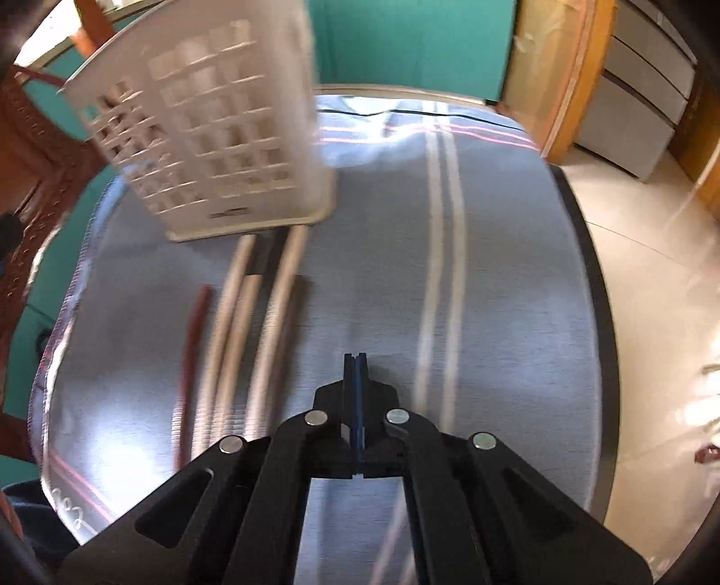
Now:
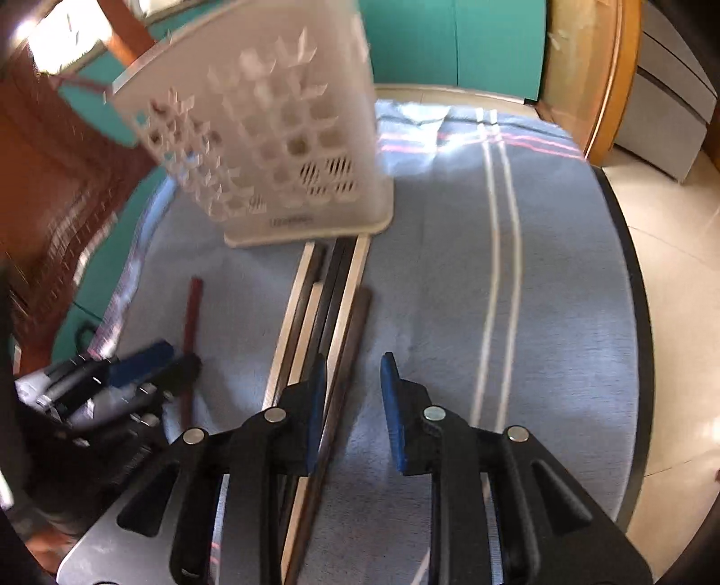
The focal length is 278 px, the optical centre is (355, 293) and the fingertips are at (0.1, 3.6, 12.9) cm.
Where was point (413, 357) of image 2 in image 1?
[351, 343]
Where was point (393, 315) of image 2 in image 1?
[330, 303]
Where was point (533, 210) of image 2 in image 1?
[480, 197]
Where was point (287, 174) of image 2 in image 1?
[225, 166]
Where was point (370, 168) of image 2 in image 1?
[305, 158]
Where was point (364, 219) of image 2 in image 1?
[301, 210]
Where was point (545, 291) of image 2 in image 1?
[493, 276]
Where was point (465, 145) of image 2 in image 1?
[410, 135]
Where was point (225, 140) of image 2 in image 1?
[168, 133]
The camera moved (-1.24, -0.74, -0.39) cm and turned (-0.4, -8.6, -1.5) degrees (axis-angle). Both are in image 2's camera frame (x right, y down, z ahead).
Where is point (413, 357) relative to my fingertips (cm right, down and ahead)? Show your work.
In image 1: (351, 343)
Lens distortion: too large to triangulate
Depth by eye ~ 13.8 cm
Right of the camera = (x - centre x) * depth / focal length = (413 - 355) * 13.8 / 278 = 2.9 cm
Down from the camera = (y - centre y) * depth / focal length = (357 - 293) * 13.8 / 278 = 3.2 cm
Offset = (right, down, depth) - fingertips = (2.9, 3.2, 13.8) - (0.1, 3.6, 12.9) = (2.8, -0.4, 0.9) cm
Is that point where the fingertips would close? maybe
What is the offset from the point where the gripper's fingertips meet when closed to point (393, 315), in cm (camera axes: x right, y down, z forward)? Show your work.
In image 1: (330, 303)
Lens distortion: small
With the camera's turn undone = (330, 303) rotated by (0.4, 8.6, 1.5) degrees = (372, 301)
Shift in x = 372 - 393 = -21 px
Pixels from centre = 372 - 355 = 17 px
Depth = (focal length * move right - pixels from centre * move ahead) / shift = (278 * (-1.24) - 17 * (-0.39)) / (-21) = (-344.72 - (-6.63)) / (-21) = -338.09 / (-21) = 16.1 cm
Right of the camera = (x - centre x) * depth / focal length = (393 - 355) * 16.1 / 278 = 2.2 cm
Down from the camera = (y - centre y) * depth / focal length = (315 - 293) * 16.1 / 278 = 1.3 cm
Offset = (right, down, depth) - fingertips = (2.2, 1.3, 16.1) - (0.1, 3.6, 12.9) = (2.1, -2.3, 3.2) cm
Is that point where the fingertips would close? no
